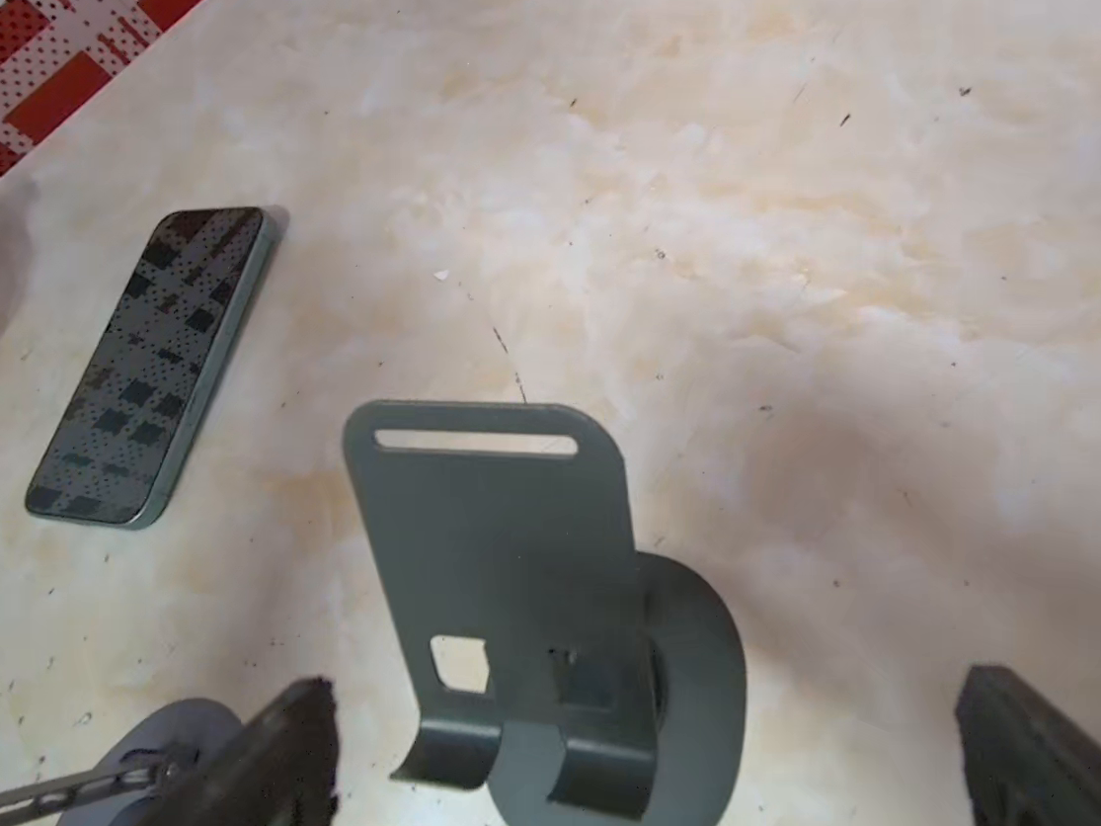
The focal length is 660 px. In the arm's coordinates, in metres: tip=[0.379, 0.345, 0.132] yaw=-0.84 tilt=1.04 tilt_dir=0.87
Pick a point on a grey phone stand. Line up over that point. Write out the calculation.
Grey phone stand: at (468, 510)
Going straight down, the gripper lands at: (732, 759)
Gap right in the image ~ -0.036 m
Gap up in the image ~ 0.036 m
Image right, in the arm's axes = (cos(yaw), sin(yaw)) = (cos(-0.84), sin(-0.84)) = (0.667, -0.745)
Image up, in the arm's axes = (-sin(yaw), cos(yaw)) = (0.745, 0.667)
Move = gap right * image right + gap up * image up = -0.036 * (0.667, -0.745) + 0.036 * (0.745, 0.667) = (0.003, 0.051) m
Target = tip + move = (0.379, 0.345) + (0.003, 0.051) = (0.382, 0.396) m
Length of the move = sqrt(0.003**2 + 0.051**2) = 0.051 m
Already lined up (within 0.02 m)? 0.051 >= 0.02, so no
